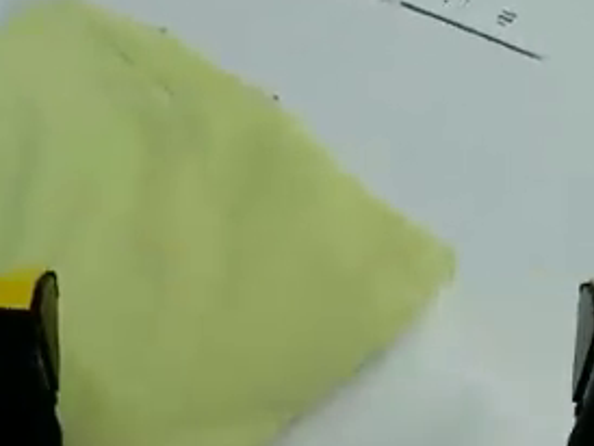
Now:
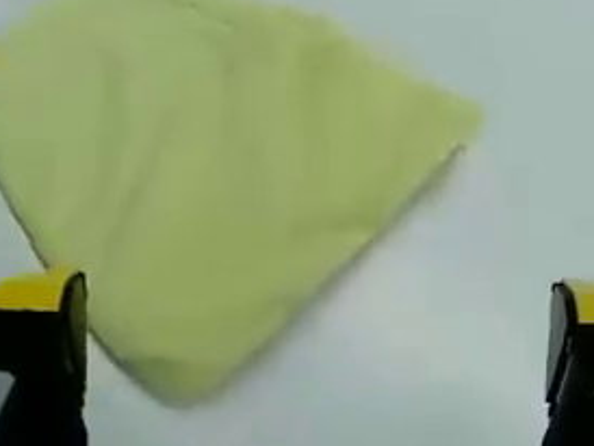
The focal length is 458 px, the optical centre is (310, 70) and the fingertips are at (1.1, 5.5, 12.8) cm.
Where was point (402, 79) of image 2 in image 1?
[364, 201]
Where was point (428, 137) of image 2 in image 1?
[390, 281]
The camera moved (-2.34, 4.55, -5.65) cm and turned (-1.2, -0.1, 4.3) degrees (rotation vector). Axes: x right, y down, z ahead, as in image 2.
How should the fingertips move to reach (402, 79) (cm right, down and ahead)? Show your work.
In image 1: (364, 201)
Lens distortion: small
Corrected for the turn = (364, 201) rotated by (1.2, 0.1, -4.3) degrees = (374, 186)
Shift in y = 186 - 79 = 107 px
Pixels from centre = 186 - 70 = 116 px
Depth = (focal length * move down - pixels from centre * move ahead) / shift = (458 * 4.55 - 116 * (-5.65)) / 107 = (2083.9 - (-655.4)) / 107 = 2739.3 / 107 = 25.6 cm
Right of the camera = (x - centre x) * depth / focal length = (402 - 310) * 25.6 / 458 = 5.1 cm
Down from the camera = (y - centre y) * depth / focal length = (79 - 70) * 25.6 / 458 = 0.5 cm
Offset = (right, down, depth) - fingertips = (5.1, 0.5, 25.6) - (1.1, 5.5, 12.8) = (4.0, -5.0, 12.8) cm
Between the fingers? no
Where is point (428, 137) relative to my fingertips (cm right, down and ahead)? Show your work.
In image 1: (390, 281)
Lens distortion: too large to triangulate
Depth ≈ 21.9 cm
Right of the camera ≈ 5.8 cm
Down from the camera ≈ 3.3 cm
Offset = (right, down, depth) - fingertips = (5.8, 3.3, 21.9) - (1.1, 5.5, 12.8) = (4.7, -2.2, 9.1) cm
Between the fingers? no
